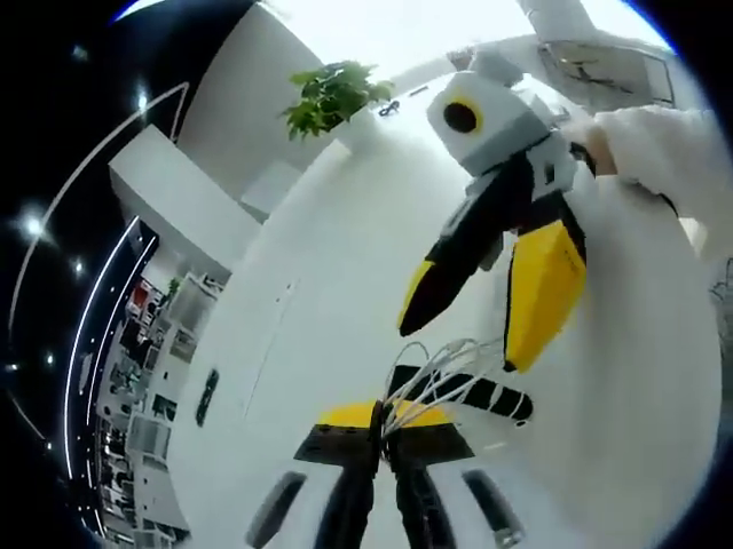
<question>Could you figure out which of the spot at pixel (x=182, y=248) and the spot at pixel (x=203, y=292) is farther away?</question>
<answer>spot at pixel (x=182, y=248)</answer>
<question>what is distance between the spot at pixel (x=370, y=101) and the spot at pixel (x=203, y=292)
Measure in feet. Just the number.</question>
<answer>6.2</answer>
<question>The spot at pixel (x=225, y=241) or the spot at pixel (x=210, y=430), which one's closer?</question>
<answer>spot at pixel (x=210, y=430)</answer>
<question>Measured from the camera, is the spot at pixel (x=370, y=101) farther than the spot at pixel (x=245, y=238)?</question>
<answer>Nope</answer>
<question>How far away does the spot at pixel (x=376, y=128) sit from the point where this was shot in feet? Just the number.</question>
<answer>2.1</answer>
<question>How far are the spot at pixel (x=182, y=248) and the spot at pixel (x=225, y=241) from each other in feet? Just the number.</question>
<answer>1.9</answer>
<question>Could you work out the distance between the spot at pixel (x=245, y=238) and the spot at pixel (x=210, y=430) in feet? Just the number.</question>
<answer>8.2</answer>
